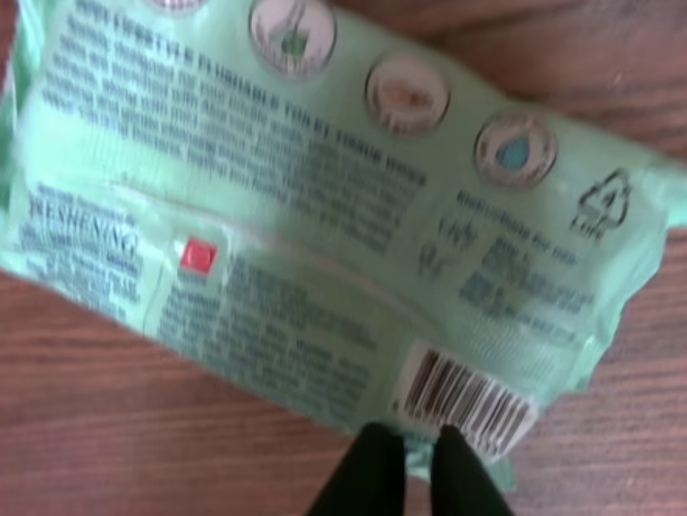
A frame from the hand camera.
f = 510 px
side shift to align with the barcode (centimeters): right: 0.9
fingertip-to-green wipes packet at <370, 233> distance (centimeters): 4.1
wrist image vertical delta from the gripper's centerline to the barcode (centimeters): up: 0.6
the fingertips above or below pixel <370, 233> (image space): below
